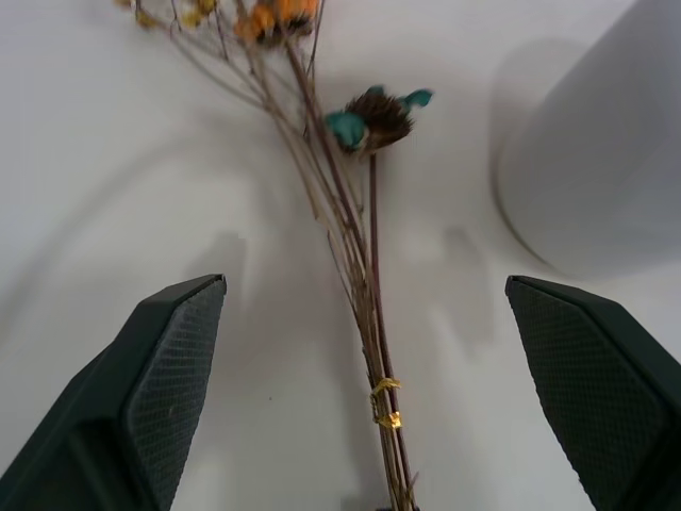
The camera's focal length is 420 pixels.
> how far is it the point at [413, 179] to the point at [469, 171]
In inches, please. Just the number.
1
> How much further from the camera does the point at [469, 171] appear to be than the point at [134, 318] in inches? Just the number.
3
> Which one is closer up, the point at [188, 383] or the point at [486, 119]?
point at [188, 383]
